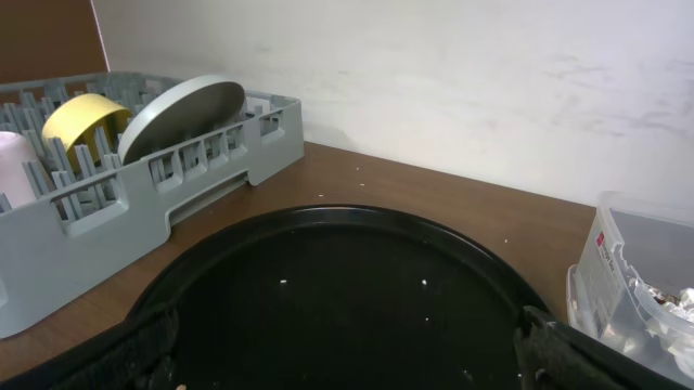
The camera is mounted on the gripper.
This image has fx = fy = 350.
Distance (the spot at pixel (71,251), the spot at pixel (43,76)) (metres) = 0.738
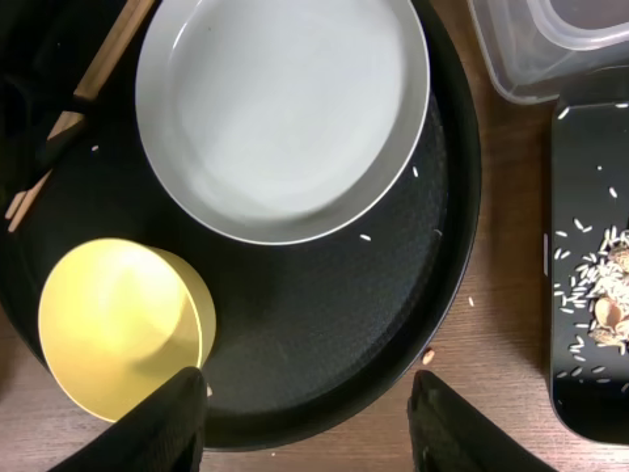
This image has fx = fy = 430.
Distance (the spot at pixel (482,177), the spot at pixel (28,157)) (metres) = 0.272
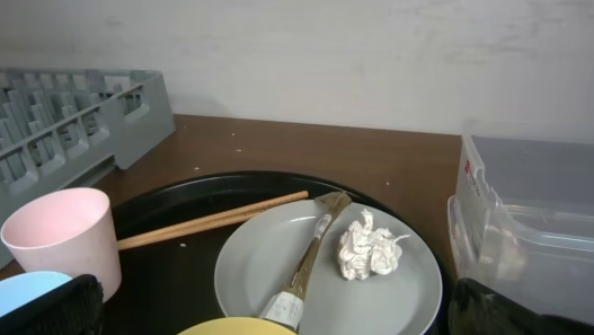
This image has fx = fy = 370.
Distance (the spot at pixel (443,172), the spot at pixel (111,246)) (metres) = 0.406
